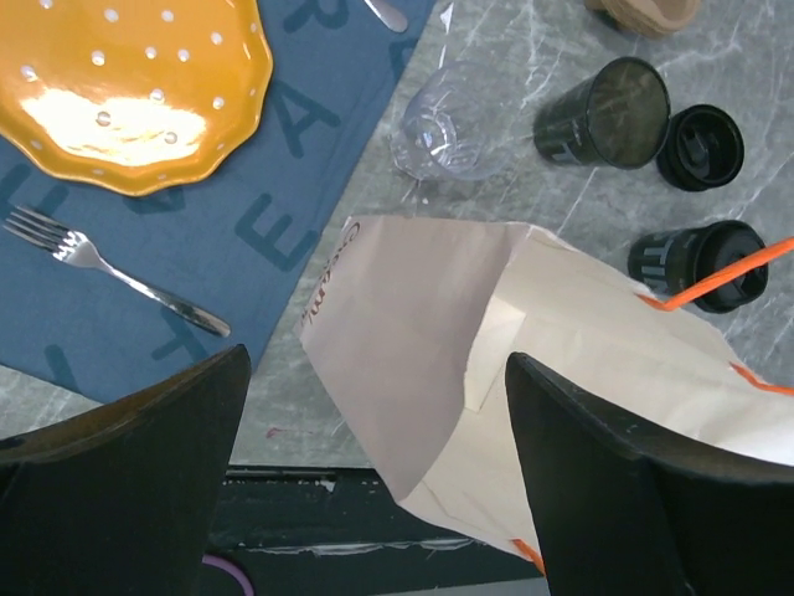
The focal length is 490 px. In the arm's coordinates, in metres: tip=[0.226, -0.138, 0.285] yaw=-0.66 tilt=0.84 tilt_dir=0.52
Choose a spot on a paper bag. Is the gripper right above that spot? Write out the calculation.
Paper bag: at (423, 304)
Spot straight below the gripper: (263, 285)
Offset right in the picture: about 0.046 m
Offset up in the picture: about 0.008 m (measured parallel to the ground, though from here the point appears below the landing spot)
Picture right, in the arm's axes = (cos(yaw), sin(yaw)) = (cos(-0.66), sin(-0.66)) = (0.790, -0.613)
Picture up, in the arm's axes = (-sin(yaw), cos(yaw)) = (0.613, 0.790)
Move = offset right * picture right + offset up * picture up = 0.046 * (0.790, -0.613) + 0.008 * (0.613, 0.790) = (0.041, -0.022) m
Goal = tip + move = (0.226, -0.138) + (0.041, -0.022) = (0.267, -0.160) m
Distance to move = sqrt(0.041^2 + (-0.022)^2) = 0.047 m
Lined up (within 0.02 m)? 0.047 >= 0.02, so no
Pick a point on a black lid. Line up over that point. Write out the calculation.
Black lid: at (728, 241)
Spot straight below the gripper: (263, 285)
Offset right in the picture: about 0.396 m
Offset up in the picture: about 0.040 m
Picture right, in the arm's axes = (cos(yaw), sin(yaw)) = (cos(-0.66), sin(-0.66)) = (0.790, -0.613)
Picture up, in the arm's axes = (-sin(yaw), cos(yaw)) = (0.613, 0.790)
Move = offset right * picture right + offset up * picture up = 0.396 * (0.790, -0.613) + 0.040 * (0.613, 0.790) = (0.337, -0.211) m
Goal = tip + move = (0.226, -0.138) + (0.337, -0.211) = (0.563, -0.349) m
Distance to move = sqrt(0.337^2 + (-0.211)^2) = 0.398 m
Lined up to begin with (within 0.02 m)? 0.398 >= 0.02, so no
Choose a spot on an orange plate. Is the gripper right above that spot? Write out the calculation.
Orange plate: at (128, 96)
Spot straight below the gripper: (263, 285)
Offset right in the picture: about -0.092 m
Offset up in the picture: about 0.138 m
Picture right, in the arm's axes = (cos(yaw), sin(yaw)) = (cos(-0.66), sin(-0.66)) = (0.790, -0.613)
Picture up, in the arm's axes = (-sin(yaw), cos(yaw)) = (0.613, 0.790)
Move = offset right * picture right + offset up * picture up = -0.092 * (0.790, -0.613) + 0.138 * (0.613, 0.790) = (0.012, 0.165) m
Goal = tip + move = (0.226, -0.138) + (0.012, 0.165) = (0.238, 0.027) m
Distance to move = sqrt(0.012^2 + 0.165^2) = 0.165 m
Lined up (within 0.02 m)? 0.165 >= 0.02, so no
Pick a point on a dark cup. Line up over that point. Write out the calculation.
Dark cup: at (611, 121)
Spot straight below the gripper: (263, 285)
Offset right in the picture: about 0.316 m
Offset up in the picture: about 0.152 m
Picture right, in the arm's axes = (cos(yaw), sin(yaw)) = (cos(-0.66), sin(-0.66)) = (0.790, -0.613)
Picture up, in the arm's axes = (-sin(yaw), cos(yaw)) = (0.613, 0.790)
Move = offset right * picture right + offset up * picture up = 0.316 * (0.790, -0.613) + 0.152 * (0.613, 0.790) = (0.343, -0.074) m
Goal = tip + move = (0.226, -0.138) + (0.343, -0.074) = (0.569, -0.212) m
Distance to move = sqrt(0.343^2 + (-0.074)^2) = 0.351 m
Lined up to begin with (within 0.02 m)? 0.351 >= 0.02, so no
